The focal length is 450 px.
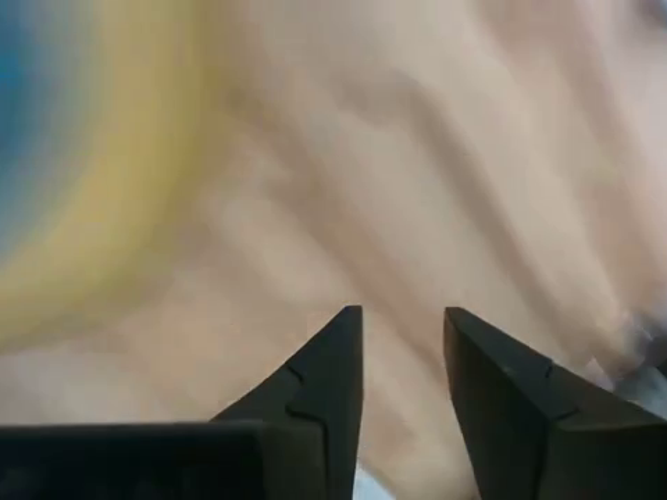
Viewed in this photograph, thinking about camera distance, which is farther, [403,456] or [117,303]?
[403,456]

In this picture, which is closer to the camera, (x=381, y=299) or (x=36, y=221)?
(x=36, y=221)

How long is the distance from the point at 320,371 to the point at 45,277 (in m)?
0.226

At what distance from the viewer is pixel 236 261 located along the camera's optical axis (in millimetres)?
275

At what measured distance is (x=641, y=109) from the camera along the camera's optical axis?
0.312 meters

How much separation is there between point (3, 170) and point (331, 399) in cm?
23.0

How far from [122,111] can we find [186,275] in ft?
0.308

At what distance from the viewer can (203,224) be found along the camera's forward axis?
0.255m

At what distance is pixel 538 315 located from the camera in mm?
350

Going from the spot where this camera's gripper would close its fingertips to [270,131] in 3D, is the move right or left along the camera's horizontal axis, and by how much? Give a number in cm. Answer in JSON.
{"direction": "left", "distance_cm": 5.4}

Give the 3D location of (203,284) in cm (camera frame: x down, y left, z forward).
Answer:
(2.0, 7.6, 27.4)

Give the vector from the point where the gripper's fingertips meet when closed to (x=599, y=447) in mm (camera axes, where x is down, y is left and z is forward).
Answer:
(4, -10, -60)

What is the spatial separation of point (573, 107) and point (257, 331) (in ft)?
0.855

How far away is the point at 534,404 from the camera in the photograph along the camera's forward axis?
0.204 ft

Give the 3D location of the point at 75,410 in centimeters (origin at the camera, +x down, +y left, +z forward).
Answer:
(9.6, 15.3, 28.2)

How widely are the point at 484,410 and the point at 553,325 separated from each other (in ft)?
1.044

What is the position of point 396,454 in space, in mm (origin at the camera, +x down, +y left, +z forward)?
(165, -52, 360)

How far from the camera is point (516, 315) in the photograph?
0.344m

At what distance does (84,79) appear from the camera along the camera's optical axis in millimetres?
218

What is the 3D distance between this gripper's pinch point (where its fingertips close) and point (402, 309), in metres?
0.212

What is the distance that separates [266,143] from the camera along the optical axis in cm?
25.7

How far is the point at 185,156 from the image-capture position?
0.238 meters

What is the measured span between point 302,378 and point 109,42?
0.212 m

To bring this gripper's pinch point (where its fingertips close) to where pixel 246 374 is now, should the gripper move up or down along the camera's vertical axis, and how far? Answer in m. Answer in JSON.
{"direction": "down", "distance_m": 0.063}
